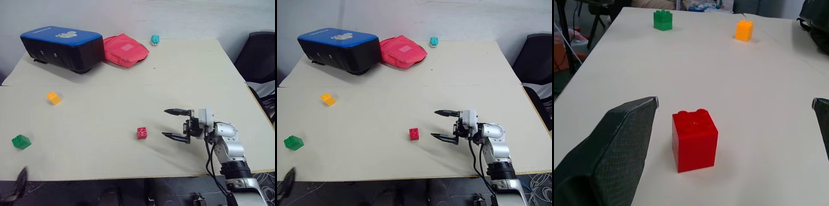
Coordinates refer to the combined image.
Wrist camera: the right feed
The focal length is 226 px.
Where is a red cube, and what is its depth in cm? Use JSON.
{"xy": [694, 139], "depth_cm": 17.9}
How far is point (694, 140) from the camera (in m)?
0.179
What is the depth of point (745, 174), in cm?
19.3
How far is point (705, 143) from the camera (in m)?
0.185
